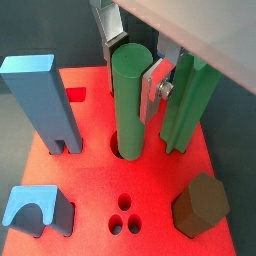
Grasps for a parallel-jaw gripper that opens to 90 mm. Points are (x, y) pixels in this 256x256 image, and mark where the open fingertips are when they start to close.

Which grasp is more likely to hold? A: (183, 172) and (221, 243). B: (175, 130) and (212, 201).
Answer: A

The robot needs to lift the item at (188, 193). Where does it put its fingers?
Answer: [[177, 179], [215, 245]]

